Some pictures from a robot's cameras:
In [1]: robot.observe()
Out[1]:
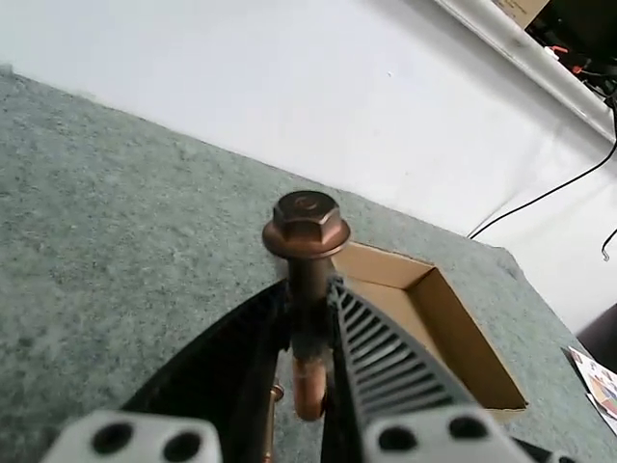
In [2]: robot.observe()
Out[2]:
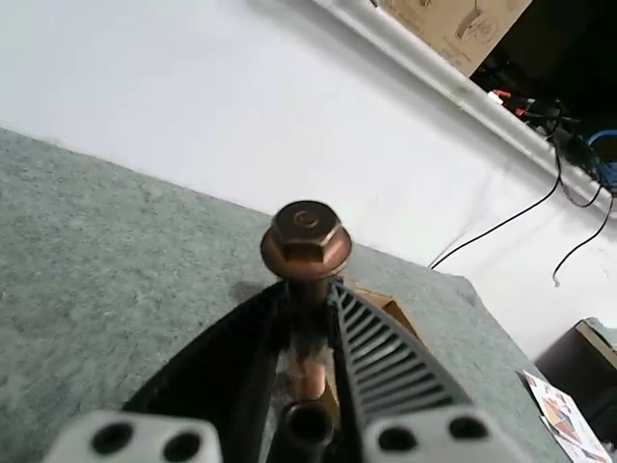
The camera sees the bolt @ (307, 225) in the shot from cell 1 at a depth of 10.9cm.
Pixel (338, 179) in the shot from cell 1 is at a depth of 57.1cm.
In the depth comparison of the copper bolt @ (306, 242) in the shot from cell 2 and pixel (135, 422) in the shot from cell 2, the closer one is pixel (135, 422) in the shot from cell 2.
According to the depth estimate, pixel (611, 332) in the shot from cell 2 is 120.8cm from the camera.
